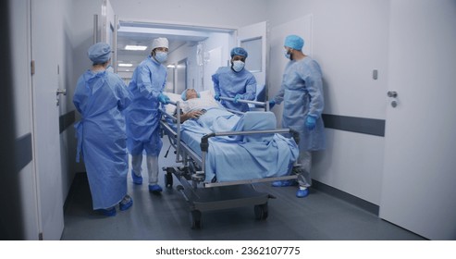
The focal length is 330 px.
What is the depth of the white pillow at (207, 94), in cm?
405.3
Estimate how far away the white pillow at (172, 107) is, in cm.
387.9
